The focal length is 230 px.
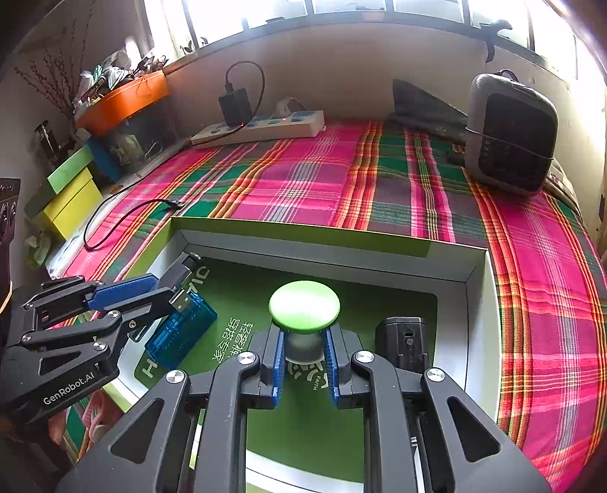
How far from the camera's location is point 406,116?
32.6cm

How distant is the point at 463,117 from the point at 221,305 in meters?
0.404

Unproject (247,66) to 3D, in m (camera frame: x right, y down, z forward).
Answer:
(-0.112, -0.384, 0.350)

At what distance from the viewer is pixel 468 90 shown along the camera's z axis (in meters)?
0.244

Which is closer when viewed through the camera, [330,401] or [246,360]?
[246,360]

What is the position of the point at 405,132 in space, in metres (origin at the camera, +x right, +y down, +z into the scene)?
(0.166, -0.195, 0.311)

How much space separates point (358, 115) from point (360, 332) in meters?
0.399

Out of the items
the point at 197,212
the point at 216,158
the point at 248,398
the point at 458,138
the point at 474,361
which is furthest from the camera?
the point at 216,158

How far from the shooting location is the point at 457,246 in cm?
11.3

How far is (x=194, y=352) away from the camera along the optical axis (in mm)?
134

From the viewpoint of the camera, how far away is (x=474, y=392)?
0.080 m

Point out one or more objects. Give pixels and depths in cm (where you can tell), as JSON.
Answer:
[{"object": "small black block", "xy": [403, 341], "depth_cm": 10.0}, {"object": "blue translucent USB adapter", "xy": [182, 330], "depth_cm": 12.8}, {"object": "grey heater", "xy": [511, 132]}, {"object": "green-capped knob", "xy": [304, 309], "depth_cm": 10.7}]

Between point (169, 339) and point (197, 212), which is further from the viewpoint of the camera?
point (197, 212)

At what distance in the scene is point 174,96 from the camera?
431 millimetres

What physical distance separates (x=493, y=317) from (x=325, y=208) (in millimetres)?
163

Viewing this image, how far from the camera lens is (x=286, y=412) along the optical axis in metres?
0.104

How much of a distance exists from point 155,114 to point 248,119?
0.285 meters

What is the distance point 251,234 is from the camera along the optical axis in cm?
16.4
